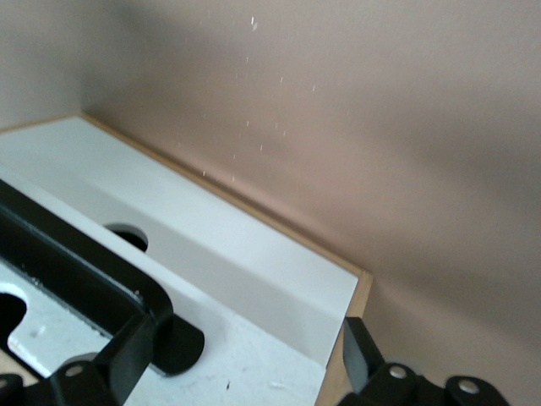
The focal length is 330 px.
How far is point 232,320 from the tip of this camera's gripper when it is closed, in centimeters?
3.4

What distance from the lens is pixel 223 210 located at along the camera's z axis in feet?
0.92

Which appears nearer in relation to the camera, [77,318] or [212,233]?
[77,318]

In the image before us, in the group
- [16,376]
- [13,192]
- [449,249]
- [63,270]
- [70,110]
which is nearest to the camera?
[16,376]

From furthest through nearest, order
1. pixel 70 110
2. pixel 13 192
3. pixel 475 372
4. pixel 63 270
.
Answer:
1. pixel 70 110
2. pixel 475 372
3. pixel 13 192
4. pixel 63 270

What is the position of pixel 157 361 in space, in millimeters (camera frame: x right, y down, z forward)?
(-57, 78, 162)

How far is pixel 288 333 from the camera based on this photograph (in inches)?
8.02

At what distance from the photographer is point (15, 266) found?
180 millimetres

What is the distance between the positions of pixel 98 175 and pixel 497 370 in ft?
1.20

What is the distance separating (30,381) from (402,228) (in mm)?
246

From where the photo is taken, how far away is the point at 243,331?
191 mm

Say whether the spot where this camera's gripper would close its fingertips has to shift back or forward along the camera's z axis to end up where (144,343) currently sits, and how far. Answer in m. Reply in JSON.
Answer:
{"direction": "back", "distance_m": 0.023}

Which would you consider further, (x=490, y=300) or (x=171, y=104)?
(x=171, y=104)

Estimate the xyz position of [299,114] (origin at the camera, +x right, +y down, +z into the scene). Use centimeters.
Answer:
(2.0, -6.6, 24.0)

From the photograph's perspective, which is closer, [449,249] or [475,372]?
[449,249]

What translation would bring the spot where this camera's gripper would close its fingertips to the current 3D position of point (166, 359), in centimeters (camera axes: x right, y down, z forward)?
(-4.3, 1.8, 0.0)

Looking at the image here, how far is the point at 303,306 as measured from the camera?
0.22 meters

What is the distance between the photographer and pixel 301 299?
0.23 meters

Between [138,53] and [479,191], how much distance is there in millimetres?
284

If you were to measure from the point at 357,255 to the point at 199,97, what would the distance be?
18.5 centimetres

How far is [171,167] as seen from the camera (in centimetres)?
30.7

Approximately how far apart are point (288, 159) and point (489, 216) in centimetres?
14.6

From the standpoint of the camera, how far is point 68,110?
0.34 meters

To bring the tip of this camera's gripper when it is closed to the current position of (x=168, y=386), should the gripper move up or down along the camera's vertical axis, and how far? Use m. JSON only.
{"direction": "down", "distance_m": 0.030}

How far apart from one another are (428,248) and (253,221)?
14.0cm

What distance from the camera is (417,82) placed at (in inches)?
7.87

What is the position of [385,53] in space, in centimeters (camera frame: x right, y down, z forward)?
(6.9, -9.3, 20.0)
